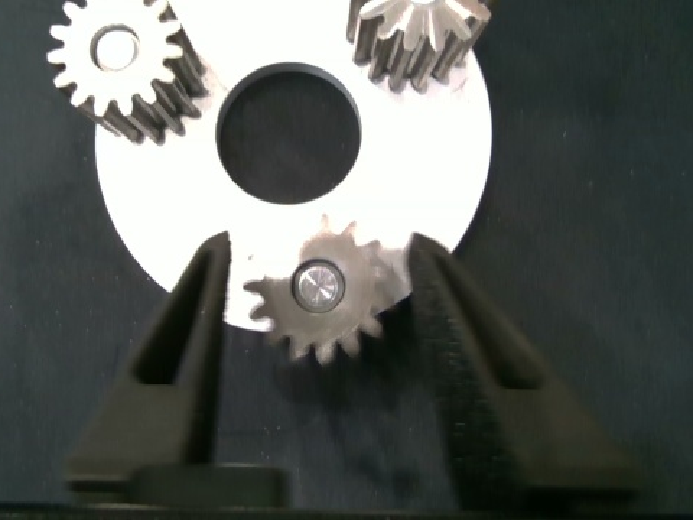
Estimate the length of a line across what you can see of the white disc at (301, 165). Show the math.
True size ≈ 14.1 cm
Endpoints: (97, 165), (488, 165)
Size in the image = 488 - 97 = 391 px
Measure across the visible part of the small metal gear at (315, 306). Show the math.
True size ≈ 4.0 cm
Endpoints: (274, 343), (379, 252)
Size in the image = sqrt((379 - 274)^2 + (343 - 252)^2) = 139 px
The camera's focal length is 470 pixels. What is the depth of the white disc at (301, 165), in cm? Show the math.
Distance = focal length * true size / size in the image = 470 * 14.1 / 391 = 16.9 cm
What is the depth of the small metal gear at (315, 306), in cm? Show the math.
Distance = focal length * true size / size in the image = 470 * 4.0 / 139 = 13.5 cm
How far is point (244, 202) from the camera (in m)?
0.168
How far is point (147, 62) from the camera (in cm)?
14.5
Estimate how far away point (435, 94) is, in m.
0.165
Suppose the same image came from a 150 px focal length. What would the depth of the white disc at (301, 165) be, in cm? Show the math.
Distance = focal length * true size / size in the image = 150 * 14.1 / 391 = 5.4 cm
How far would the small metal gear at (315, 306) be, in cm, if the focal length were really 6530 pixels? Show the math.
Distance = focal length * true size / size in the image = 6530 * 4.0 / 139 = 187.9 cm
